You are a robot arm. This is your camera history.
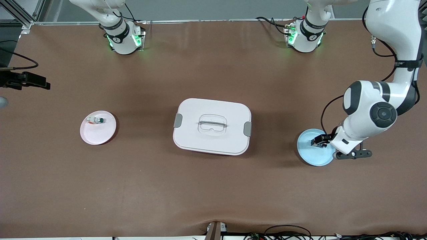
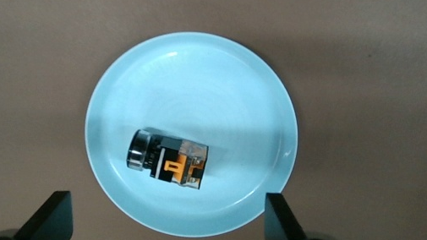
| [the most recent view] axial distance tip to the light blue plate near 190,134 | 13.7 centimeters. |
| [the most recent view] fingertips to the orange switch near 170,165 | 10.8 centimeters. |
